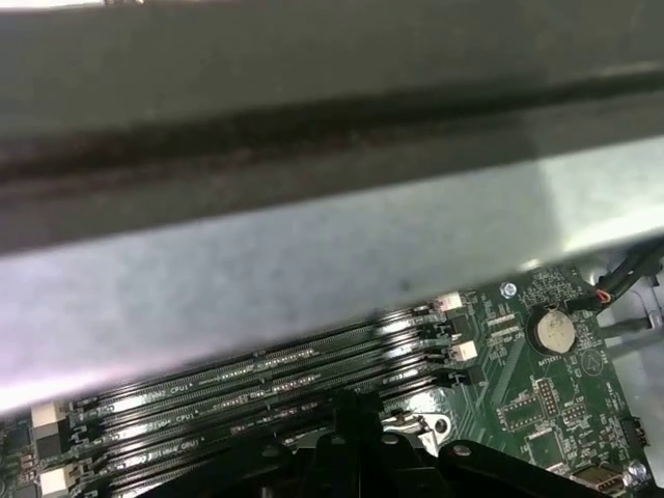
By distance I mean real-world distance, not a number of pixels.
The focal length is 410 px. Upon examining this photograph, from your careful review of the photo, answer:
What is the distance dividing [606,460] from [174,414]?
0.634 ft

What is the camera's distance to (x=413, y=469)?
0.312 feet

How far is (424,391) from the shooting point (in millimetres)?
176

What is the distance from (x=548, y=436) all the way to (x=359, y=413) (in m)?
0.105

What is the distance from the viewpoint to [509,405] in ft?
0.603

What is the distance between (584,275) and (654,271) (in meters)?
0.048

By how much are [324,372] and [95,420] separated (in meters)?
0.085

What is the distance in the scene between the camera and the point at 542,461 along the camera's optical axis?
0.597ft

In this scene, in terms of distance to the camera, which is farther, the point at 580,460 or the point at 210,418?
the point at 580,460

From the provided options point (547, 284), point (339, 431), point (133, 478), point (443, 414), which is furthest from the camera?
point (547, 284)

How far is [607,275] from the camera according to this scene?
0.223 meters

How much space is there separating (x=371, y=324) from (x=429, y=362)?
0.030 m

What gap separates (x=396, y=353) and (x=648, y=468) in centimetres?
13.5

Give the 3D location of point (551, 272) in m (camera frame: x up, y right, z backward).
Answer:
(-0.009, 0.109, -0.203)

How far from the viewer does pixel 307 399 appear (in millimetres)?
165

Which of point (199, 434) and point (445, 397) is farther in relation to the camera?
point (445, 397)

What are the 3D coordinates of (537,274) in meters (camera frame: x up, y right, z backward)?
(-0.010, 0.101, -0.201)

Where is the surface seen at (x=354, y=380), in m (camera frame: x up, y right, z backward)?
(-0.052, 0.009, -0.170)

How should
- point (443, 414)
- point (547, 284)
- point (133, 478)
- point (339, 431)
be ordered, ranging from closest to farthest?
1. point (339, 431)
2. point (133, 478)
3. point (443, 414)
4. point (547, 284)

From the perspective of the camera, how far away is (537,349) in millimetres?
191

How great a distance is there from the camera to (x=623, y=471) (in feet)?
0.586

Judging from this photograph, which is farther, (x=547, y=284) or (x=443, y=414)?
(x=547, y=284)

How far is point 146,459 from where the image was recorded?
148mm
